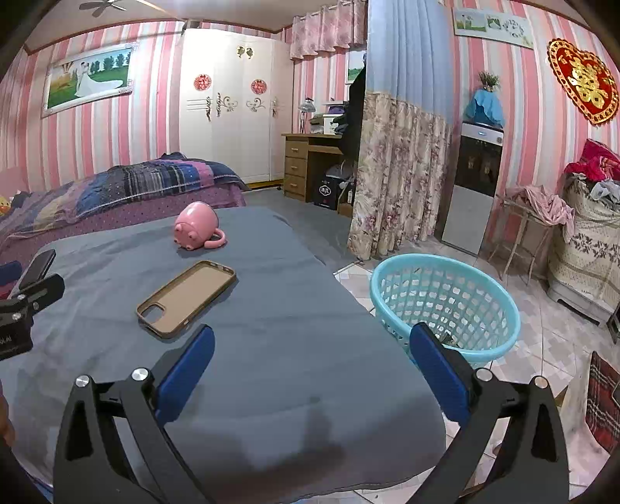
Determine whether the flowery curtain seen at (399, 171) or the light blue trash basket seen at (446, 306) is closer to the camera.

the light blue trash basket

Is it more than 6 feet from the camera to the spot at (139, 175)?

no

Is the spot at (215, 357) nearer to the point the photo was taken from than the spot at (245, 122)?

yes

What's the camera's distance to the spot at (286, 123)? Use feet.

about 9.6 feet

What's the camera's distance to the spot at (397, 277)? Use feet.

about 1.3 feet

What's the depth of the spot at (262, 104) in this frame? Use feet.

about 8.4 feet

